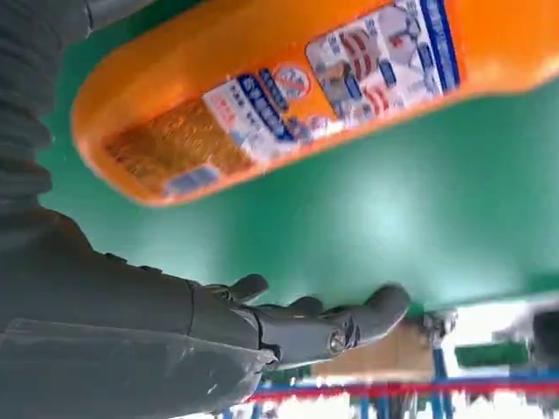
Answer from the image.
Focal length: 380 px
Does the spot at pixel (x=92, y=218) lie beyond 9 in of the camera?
Yes.
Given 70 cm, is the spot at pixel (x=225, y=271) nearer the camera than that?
Yes.
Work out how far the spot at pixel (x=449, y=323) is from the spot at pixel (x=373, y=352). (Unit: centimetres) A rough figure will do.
Estimated: 17 cm.
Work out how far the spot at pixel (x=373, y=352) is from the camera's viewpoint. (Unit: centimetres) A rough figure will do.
About 73 cm.
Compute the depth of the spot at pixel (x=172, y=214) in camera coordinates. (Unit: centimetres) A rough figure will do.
The camera is 37 cm from the spot at pixel (x=172, y=214).
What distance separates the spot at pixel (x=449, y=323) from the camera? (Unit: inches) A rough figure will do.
30 in.
